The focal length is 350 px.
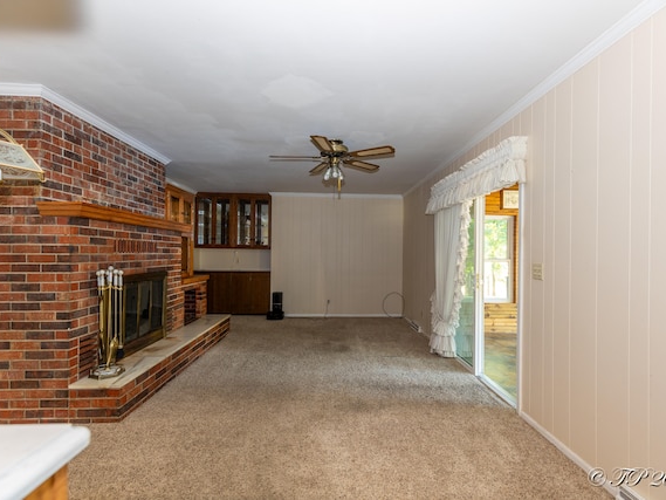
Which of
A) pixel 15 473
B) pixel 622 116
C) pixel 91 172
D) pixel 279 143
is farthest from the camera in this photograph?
pixel 279 143

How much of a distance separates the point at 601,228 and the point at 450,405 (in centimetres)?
180

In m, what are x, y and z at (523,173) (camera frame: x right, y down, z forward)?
(1.43, -0.57, 2.61)

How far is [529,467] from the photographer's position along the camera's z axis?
205cm

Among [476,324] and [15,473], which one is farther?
[476,324]

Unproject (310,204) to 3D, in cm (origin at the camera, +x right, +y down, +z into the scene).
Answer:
(-44, -91, 703)

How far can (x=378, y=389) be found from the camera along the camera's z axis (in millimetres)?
3267

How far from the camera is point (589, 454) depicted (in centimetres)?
196

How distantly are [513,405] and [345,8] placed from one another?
120 inches

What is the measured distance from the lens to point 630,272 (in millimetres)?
1703

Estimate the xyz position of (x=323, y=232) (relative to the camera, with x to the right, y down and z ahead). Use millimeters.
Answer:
(-185, -350, 7057)

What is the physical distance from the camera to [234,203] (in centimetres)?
702

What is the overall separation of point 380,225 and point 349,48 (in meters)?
5.18

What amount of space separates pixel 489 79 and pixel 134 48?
2.22 meters

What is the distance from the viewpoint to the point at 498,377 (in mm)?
3619

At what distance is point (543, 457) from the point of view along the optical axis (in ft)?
7.03

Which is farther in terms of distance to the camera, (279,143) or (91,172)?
(279,143)

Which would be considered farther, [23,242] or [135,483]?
[23,242]

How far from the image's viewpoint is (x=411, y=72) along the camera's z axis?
2259 millimetres

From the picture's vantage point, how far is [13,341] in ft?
8.61

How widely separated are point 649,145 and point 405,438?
2.17 metres

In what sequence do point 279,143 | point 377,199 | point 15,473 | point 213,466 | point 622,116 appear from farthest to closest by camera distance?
point 377,199 → point 279,143 → point 213,466 → point 622,116 → point 15,473

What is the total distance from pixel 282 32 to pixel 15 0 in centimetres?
126
